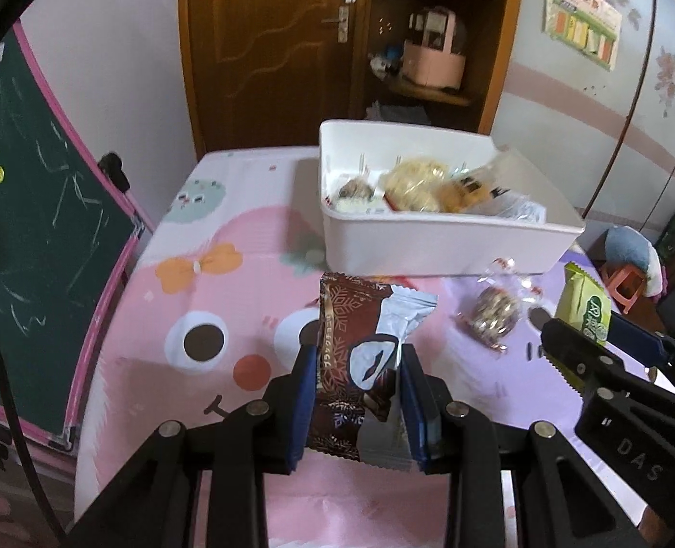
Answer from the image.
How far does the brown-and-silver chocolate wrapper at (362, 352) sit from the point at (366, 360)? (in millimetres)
4 millimeters.

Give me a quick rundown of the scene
A black gripper is holding a wrapped snack over a table with a colorful cartoon-print cover. A white bin with more wrapped items sits at the back, with a couple of other wrapped pieces near it. Behind are a brown door, some shelves and a chalkboard with a pink frame off to the left.

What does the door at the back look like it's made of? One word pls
Wood

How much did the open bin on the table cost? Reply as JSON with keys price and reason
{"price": null, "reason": "can't tell the price from a photo"}

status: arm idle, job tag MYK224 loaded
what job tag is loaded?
Job tag MYK224

